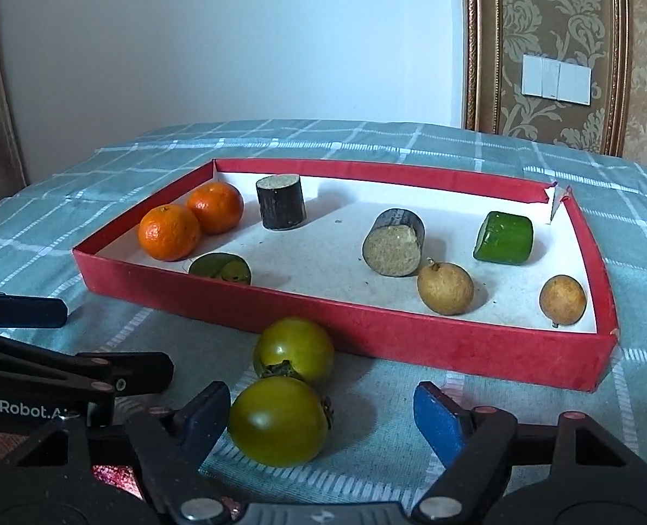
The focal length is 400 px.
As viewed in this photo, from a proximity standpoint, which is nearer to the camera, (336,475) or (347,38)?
(336,475)

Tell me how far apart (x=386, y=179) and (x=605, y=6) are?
805 mm

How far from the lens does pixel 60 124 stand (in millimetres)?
925

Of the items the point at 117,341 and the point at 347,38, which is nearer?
the point at 117,341

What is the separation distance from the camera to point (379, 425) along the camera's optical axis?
0.155 meters

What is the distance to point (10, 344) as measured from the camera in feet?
0.366

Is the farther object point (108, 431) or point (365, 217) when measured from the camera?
point (365, 217)

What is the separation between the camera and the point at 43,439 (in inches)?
2.65

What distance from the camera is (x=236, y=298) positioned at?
0.191 metres

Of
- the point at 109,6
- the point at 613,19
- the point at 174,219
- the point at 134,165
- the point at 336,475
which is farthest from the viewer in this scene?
the point at 109,6

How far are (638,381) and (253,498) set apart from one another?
19.0cm

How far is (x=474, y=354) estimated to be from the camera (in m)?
0.161

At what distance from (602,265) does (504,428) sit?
15.6 cm

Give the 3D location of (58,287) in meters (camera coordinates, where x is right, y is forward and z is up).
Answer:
(-0.198, 0.259, -0.015)

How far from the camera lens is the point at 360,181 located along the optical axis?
0.339 metres

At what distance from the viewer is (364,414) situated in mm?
160

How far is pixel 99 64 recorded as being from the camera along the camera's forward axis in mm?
847

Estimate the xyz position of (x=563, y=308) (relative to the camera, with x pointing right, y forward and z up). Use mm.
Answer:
(125, 185, -22)

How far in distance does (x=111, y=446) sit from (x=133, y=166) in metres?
0.526

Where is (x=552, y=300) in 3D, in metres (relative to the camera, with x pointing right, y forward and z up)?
(0.120, 0.189, -0.018)

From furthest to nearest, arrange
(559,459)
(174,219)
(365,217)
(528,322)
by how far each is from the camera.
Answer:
(365,217) → (174,219) → (528,322) → (559,459)

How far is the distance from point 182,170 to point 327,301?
38.0 cm

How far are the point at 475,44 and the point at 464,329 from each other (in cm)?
74.7
